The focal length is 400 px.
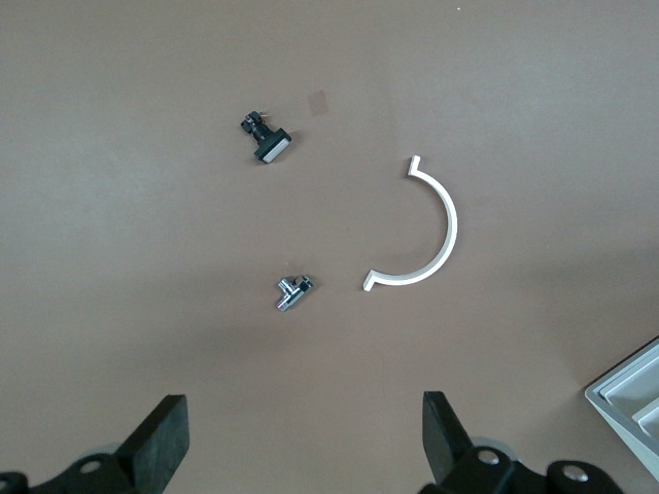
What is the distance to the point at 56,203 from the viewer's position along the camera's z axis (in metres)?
0.568

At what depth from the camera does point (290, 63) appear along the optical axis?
52.5 centimetres

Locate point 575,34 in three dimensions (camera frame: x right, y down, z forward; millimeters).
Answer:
(310, -278, 506)

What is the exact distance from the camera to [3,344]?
1.997 ft

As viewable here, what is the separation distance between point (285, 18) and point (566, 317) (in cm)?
56.5

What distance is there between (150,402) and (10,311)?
0.251 metres

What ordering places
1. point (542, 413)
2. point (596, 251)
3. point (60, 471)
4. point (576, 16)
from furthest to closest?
1. point (60, 471)
2. point (542, 413)
3. point (596, 251)
4. point (576, 16)

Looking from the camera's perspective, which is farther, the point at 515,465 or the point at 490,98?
the point at 490,98

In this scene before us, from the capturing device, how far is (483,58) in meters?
0.515

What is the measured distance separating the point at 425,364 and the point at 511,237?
0.724ft

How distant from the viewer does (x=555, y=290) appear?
22.17 inches

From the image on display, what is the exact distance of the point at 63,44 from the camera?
531mm

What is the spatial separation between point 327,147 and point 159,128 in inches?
9.21

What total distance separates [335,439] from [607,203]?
1.709 feet

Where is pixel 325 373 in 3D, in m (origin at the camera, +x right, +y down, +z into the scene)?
(-0.010, 0.182, 0.597)

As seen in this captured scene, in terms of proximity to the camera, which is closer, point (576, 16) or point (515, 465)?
point (515, 465)

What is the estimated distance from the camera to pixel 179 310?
589mm

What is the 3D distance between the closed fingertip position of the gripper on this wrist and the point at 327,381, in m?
0.455

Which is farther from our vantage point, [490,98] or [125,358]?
[125,358]

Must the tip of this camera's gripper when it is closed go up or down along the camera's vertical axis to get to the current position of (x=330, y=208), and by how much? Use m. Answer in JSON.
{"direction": "up", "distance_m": 0.122}

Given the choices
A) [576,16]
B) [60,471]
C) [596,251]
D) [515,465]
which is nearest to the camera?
[515,465]

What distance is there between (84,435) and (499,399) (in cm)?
65.0

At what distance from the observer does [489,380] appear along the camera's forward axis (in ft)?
1.934

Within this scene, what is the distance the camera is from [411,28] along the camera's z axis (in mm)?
512

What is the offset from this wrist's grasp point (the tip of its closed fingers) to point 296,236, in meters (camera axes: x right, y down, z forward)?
(-0.041, -0.084, 0.400)

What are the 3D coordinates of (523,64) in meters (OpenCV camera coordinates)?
(0.248, -0.244, 0.514)

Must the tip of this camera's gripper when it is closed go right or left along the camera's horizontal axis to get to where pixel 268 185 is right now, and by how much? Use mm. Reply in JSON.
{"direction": "left", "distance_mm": 79}
